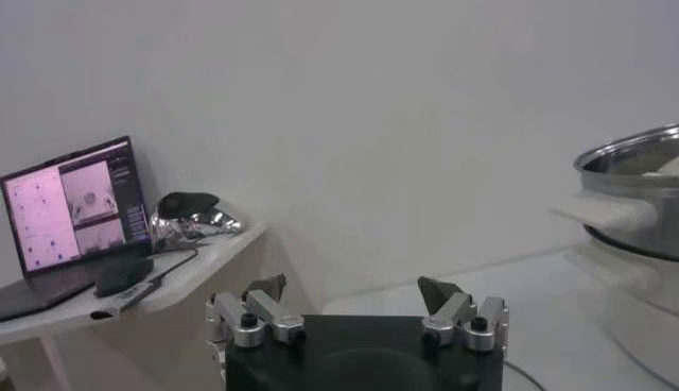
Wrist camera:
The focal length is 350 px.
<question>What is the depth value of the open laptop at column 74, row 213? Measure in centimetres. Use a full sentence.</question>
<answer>The open laptop at column 74, row 213 is at a depth of 78.0 centimetres.</answer>
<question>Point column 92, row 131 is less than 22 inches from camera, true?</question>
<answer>no</answer>
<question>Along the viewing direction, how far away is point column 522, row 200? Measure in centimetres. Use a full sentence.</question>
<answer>Point column 522, row 200 appears at a camera distance of 67.7 centimetres.</answer>
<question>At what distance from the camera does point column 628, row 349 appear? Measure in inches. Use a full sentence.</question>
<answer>Point column 628, row 349 sits 14.8 inches from the camera.</answer>
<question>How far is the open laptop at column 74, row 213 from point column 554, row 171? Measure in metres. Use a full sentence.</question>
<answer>The Euclidean distance from the open laptop at column 74, row 213 to point column 554, row 171 measures 1.018 metres.</answer>
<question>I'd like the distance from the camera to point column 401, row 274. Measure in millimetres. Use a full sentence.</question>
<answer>The camera sees point column 401, row 274 at a depth of 739 millimetres.</answer>
